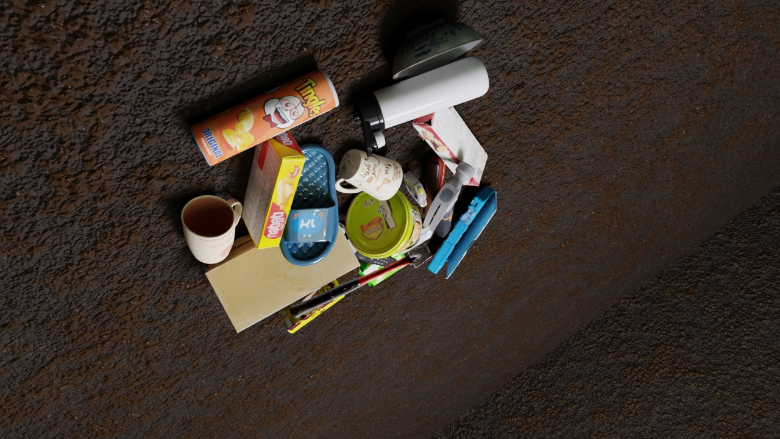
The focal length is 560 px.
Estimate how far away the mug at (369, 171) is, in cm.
104.2
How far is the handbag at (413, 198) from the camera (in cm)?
122.5
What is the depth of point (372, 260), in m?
1.251
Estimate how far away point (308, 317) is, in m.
1.250
